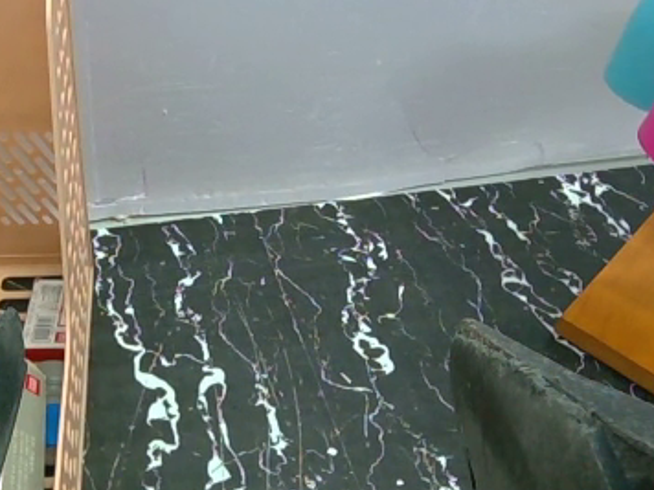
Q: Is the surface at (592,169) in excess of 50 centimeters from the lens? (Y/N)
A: Y
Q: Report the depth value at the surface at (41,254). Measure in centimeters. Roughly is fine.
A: 56 centimeters or so.
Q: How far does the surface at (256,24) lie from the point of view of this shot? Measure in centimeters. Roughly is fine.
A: Roughly 59 centimeters from the viewpoint.
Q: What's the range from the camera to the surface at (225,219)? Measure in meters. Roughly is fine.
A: Maybe 0.66 meters.
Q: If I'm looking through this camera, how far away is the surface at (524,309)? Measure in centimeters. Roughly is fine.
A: The camera is 63 centimeters from the surface at (524,309).
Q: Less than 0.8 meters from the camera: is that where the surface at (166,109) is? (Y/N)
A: Y
